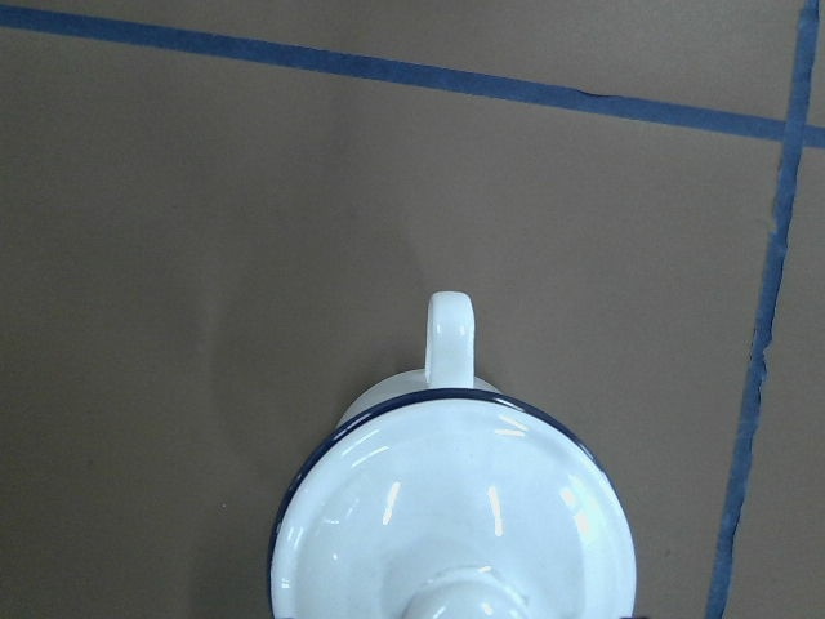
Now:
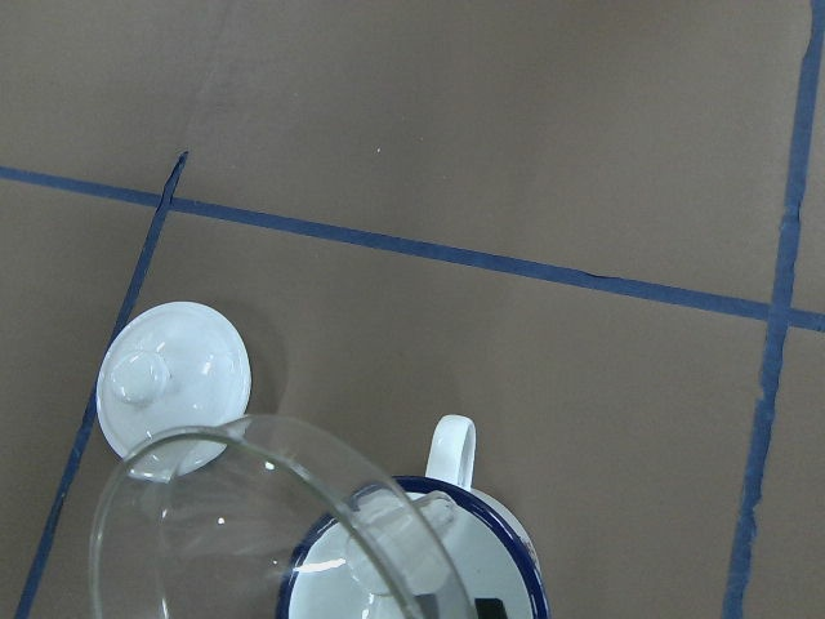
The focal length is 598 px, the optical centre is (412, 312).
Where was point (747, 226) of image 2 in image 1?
[762, 24]
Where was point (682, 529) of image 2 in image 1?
[694, 383]
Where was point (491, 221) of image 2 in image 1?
[454, 23]
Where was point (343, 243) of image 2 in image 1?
[244, 61]
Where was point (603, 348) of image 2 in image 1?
[605, 188]
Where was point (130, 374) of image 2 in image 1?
out of view
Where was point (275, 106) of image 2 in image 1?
out of view
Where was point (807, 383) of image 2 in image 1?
[820, 211]
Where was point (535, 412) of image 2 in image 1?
[529, 273]
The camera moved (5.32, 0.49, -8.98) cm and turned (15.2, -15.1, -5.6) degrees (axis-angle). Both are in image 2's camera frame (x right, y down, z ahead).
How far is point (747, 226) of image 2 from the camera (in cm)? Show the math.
Same point in image 1: (762, 24)
Lens distortion: small
Corrected for the turn = (762, 24) rotated by (-15.2, 15.1, 5.6) degrees = (995, 208)
Parallax in x = 995 − 747 = 248 px
Pixels from centre = 995 − 412 = 583 px
Depth = (focal length × move right − pixels from centre × move ahead) / parallax = (598 × 5.32 − 583 × (-8.98)) / 248 = (3181.36 − (-5235.34)) / 248 = 8416.7 / 248 = 33.9 cm
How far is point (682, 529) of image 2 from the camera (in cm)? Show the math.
Same point in image 1: (694, 383)
Lens distortion: small
Corrected for the turn = (694, 383) rotated by (-15.2, 15.1, 5.6) degrees = (939, 632)
Parallax in x = 939 − 682 = 257 px
Pixels from centre = 939 − 412 = 527 px
Depth = (focal length × move right − pixels from centre × move ahead) / parallax = (598 × 5.32 − 527 × (-8.98)) / 257 = (3181.36 − (-4732.46)) / 257 = 7913.82 / 257 = 30.8 cm
